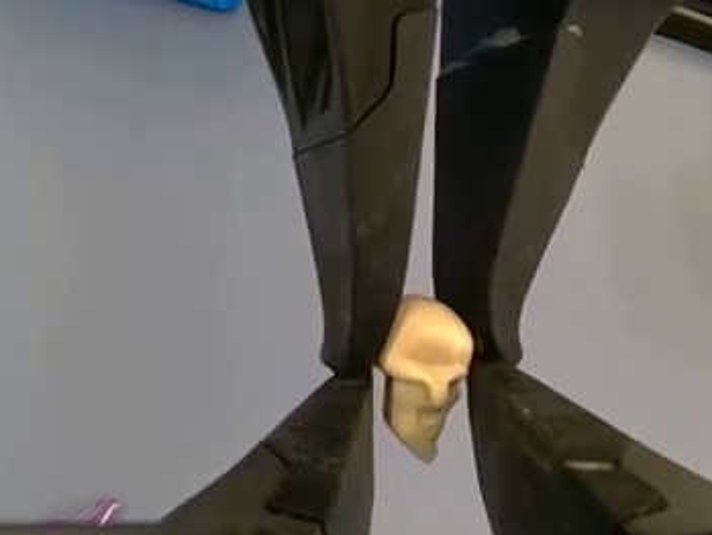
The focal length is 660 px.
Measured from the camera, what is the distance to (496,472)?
91 millimetres

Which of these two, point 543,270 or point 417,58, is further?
point 543,270

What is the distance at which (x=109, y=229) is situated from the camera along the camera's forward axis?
0.873 ft

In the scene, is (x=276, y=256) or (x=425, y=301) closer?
(x=425, y=301)

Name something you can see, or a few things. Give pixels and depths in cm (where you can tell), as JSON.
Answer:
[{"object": "purple trinket", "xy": [94, 517]}, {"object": "pale tan skull", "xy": [423, 372], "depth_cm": 10.0}]

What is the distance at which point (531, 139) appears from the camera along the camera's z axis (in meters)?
0.097

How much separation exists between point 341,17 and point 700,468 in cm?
29.5

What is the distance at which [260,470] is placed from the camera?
0.068 meters

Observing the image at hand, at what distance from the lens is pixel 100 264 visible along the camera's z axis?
259 mm

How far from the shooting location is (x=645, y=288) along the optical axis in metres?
0.337

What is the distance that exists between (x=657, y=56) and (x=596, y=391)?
9.76 inches

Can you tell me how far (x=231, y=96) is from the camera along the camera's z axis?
12.37 inches

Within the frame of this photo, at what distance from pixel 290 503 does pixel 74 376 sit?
201 mm

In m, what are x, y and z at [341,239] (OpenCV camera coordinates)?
(-0.002, -0.004, 0.095)

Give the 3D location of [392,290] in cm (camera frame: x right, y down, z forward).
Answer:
(0.5, 0.3, 9.8)

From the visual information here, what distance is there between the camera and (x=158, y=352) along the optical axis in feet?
0.820

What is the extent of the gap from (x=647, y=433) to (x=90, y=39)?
1.021 ft

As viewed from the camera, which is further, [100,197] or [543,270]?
[543,270]
